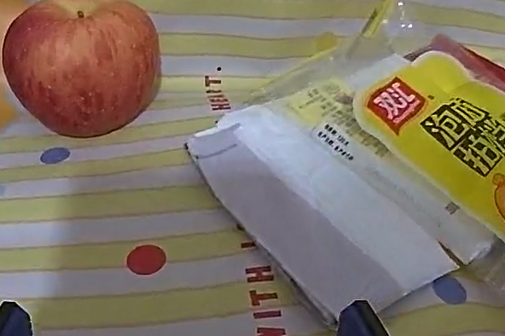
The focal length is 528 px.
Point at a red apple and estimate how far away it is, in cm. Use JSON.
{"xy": [84, 62], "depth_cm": 22.8}
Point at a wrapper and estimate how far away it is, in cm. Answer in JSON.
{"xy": [484, 151], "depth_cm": 20.4}
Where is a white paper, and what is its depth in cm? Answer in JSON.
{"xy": [314, 211], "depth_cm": 20.5}
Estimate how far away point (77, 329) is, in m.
0.18
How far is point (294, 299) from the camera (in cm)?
18.3
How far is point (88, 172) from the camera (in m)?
0.24
